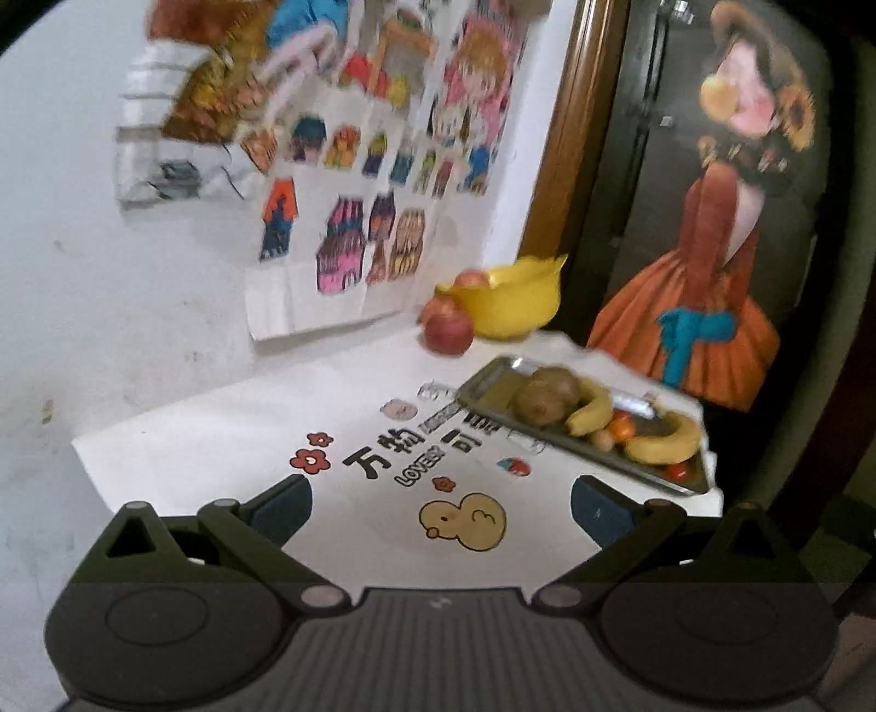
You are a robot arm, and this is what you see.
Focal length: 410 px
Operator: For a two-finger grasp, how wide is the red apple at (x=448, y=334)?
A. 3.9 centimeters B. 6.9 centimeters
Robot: B
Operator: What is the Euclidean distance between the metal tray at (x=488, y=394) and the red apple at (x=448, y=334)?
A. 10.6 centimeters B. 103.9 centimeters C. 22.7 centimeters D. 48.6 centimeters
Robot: A
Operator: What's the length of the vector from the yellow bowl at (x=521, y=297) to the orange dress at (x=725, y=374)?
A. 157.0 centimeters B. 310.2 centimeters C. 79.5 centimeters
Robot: C
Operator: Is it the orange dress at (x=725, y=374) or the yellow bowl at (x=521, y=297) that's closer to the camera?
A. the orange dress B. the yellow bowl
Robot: B
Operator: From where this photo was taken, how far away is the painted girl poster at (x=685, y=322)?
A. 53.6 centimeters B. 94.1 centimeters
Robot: B
